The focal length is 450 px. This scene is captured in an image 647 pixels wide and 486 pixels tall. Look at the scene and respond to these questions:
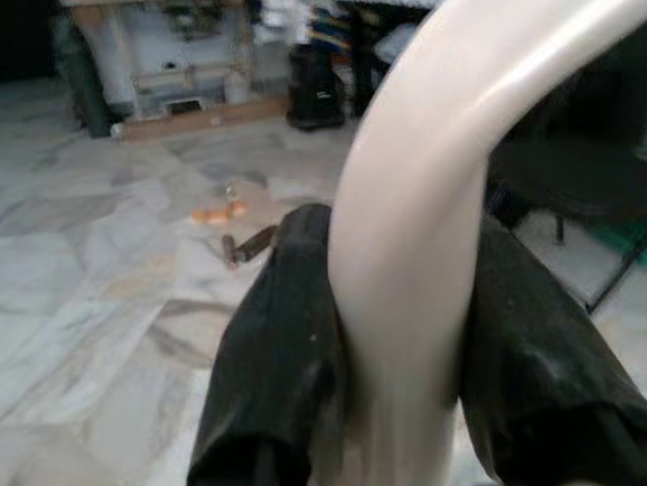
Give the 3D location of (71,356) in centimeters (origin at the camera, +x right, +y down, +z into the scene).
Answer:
(-62.3, 28.0, 114.9)

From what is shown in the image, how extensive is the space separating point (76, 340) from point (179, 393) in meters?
0.361

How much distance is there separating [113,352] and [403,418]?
4.035 feet

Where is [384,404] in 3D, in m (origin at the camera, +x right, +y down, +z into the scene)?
(0.009, 0.025, 0.070)

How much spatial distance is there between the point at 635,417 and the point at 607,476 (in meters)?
0.011

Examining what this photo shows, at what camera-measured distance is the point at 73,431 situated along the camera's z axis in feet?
3.198

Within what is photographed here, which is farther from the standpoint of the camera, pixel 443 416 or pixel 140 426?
pixel 140 426

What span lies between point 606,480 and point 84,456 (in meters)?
1.074

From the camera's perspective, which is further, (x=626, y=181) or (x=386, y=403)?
(x=626, y=181)

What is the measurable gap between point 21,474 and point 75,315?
0.452 m

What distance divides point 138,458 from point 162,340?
0.310 m

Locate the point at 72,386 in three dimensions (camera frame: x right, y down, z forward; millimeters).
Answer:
(-576, 329, 1070)

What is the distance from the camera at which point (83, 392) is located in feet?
3.463

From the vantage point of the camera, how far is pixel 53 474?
2.969ft

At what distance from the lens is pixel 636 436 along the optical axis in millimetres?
75

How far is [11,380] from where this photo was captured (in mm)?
1101

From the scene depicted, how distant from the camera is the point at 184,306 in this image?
4.201 ft

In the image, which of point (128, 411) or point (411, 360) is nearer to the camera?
point (411, 360)

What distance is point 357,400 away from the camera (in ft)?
0.228

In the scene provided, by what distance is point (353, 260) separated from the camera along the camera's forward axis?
0.200ft

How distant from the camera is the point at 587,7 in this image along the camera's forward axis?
6.6 centimetres
